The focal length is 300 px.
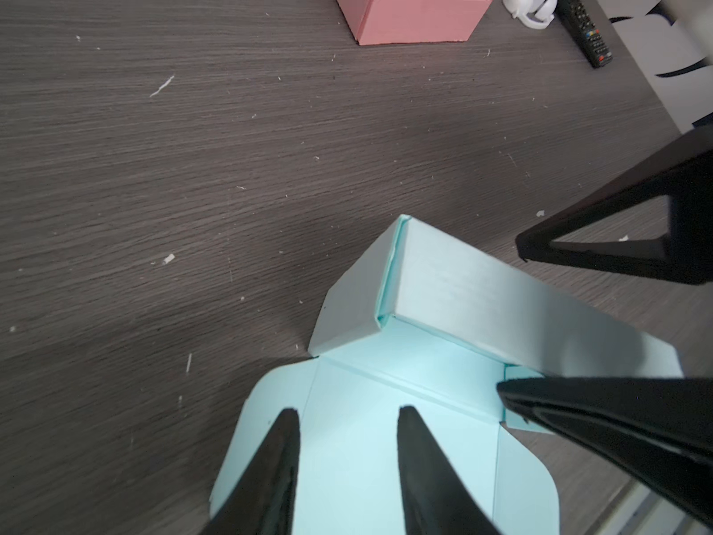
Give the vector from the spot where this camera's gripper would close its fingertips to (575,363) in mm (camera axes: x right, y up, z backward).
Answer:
(86, 14, -20)

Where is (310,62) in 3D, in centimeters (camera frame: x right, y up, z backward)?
(-3.9, 16.4, -24.8)

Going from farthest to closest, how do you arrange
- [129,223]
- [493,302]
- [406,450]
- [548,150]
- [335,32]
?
[548,150] → [335,32] → [129,223] → [493,302] → [406,450]

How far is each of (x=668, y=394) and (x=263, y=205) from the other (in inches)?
7.74

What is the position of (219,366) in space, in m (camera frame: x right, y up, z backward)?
(-0.076, -0.051, -0.164)

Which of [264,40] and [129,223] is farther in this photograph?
[264,40]

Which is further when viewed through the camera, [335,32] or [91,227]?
[335,32]

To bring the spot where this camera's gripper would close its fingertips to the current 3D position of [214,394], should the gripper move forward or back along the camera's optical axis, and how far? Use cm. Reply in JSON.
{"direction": "forward", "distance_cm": 6.3}

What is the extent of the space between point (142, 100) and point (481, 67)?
334 mm

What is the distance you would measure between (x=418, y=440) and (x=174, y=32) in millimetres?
285

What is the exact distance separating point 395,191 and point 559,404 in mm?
176

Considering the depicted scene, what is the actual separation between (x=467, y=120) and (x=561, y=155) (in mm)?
126

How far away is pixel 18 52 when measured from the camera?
168mm

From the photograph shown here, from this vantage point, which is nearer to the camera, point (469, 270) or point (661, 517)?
point (469, 270)

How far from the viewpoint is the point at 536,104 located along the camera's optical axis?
0.353m

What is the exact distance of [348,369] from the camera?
7.36 inches

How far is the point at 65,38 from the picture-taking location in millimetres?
180

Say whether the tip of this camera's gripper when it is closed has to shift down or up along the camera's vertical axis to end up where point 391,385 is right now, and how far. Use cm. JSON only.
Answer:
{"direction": "down", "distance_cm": 2.2}

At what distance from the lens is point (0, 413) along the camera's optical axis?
0.127 m

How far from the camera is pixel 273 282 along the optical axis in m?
0.187

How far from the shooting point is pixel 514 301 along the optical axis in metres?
0.114

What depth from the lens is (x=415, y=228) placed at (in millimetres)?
106

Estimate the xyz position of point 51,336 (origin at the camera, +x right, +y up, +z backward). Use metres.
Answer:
(-0.149, -0.031, -0.140)

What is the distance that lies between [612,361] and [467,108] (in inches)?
10.21

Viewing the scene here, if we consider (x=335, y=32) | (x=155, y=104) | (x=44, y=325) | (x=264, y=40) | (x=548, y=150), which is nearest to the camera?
(x=44, y=325)

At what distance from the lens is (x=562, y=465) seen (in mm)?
228

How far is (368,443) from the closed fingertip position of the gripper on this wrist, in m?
0.097
